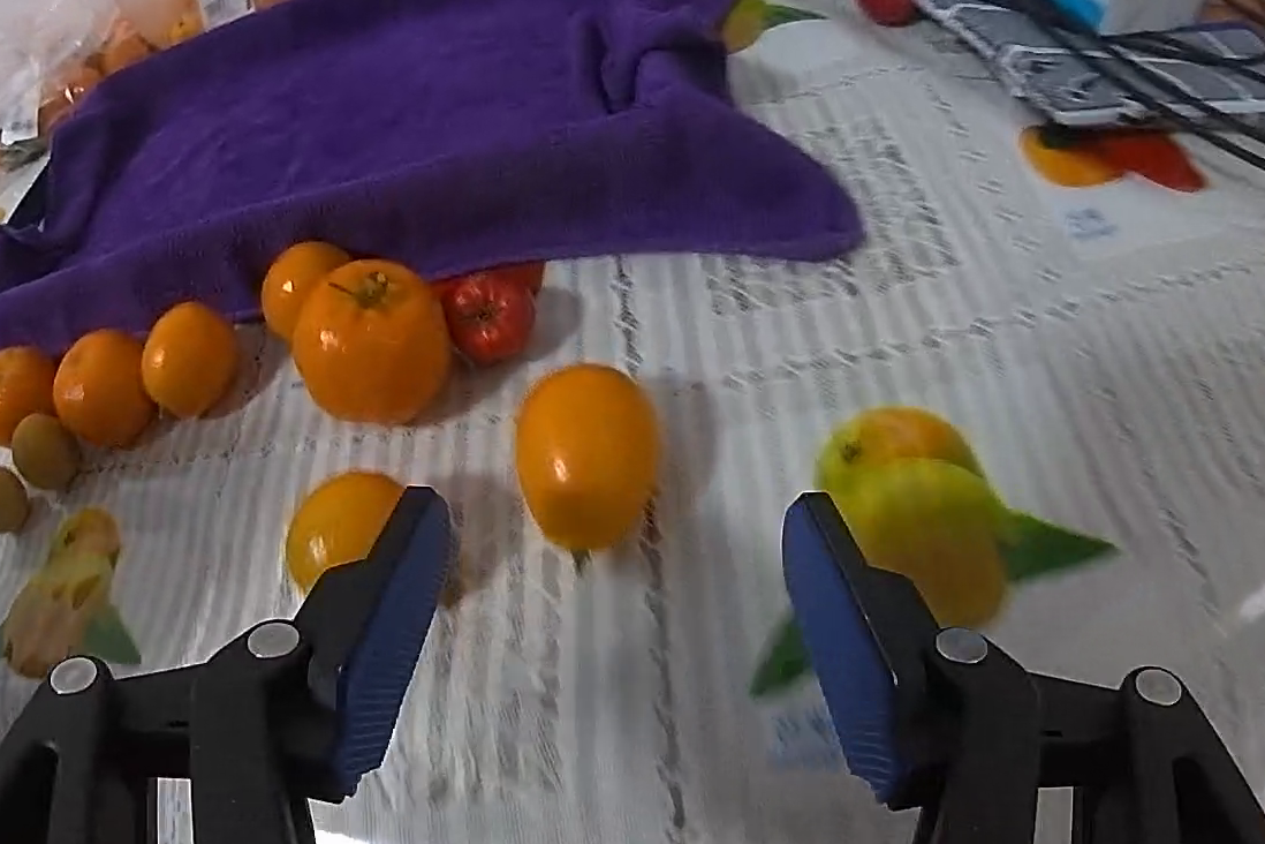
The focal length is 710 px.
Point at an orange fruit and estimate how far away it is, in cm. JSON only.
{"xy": [372, 353], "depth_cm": 16.6}
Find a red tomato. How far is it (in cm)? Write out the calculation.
Position in the image: (487, 306)
Endpoints: (489, 272), (489, 363)
Size in the image = 363 − 272 = 91 px
Real size ≈ 2.4 cm
Depth = focal length × real size / size in the image = 710 × 2.4 / 91 = 18.7 cm
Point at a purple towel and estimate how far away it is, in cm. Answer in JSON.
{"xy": [520, 98], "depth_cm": 27.1}
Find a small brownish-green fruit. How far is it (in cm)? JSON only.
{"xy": [46, 452], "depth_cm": 18.1}
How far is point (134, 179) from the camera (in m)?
0.311
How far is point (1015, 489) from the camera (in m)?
0.144
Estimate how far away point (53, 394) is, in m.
0.186
